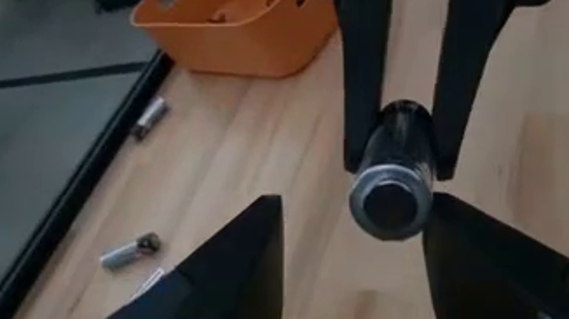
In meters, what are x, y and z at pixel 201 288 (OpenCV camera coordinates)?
(-0.010, 0.016, 0.070)

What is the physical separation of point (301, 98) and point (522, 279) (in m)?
0.430

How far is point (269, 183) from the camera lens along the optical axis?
0.444 m

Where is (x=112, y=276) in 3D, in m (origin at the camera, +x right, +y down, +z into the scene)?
(-0.137, 0.093, 0.460)

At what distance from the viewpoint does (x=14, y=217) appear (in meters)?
2.183

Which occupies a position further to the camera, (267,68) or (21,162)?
(21,162)

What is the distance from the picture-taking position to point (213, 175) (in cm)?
48.2

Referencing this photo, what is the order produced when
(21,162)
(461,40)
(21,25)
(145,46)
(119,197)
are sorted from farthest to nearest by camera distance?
(21,25) > (145,46) > (21,162) > (119,197) > (461,40)

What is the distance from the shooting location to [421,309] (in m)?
0.323

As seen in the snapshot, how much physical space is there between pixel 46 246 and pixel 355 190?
47.9 centimetres

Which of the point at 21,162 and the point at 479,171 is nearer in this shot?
the point at 479,171

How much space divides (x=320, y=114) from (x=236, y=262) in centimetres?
39.6

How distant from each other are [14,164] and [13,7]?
1.959 m

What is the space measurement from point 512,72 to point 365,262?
175mm

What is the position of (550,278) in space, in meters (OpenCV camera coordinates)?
(0.033, 0.015, 0.071)

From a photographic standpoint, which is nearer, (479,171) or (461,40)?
(461,40)

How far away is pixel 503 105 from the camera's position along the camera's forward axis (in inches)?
15.24

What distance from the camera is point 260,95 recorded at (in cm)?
52.5

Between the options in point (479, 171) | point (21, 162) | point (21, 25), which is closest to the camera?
point (479, 171)

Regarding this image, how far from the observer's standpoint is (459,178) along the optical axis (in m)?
0.366

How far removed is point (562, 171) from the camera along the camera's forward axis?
335 millimetres

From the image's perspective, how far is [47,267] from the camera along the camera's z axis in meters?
0.505

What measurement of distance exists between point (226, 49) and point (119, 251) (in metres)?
0.200
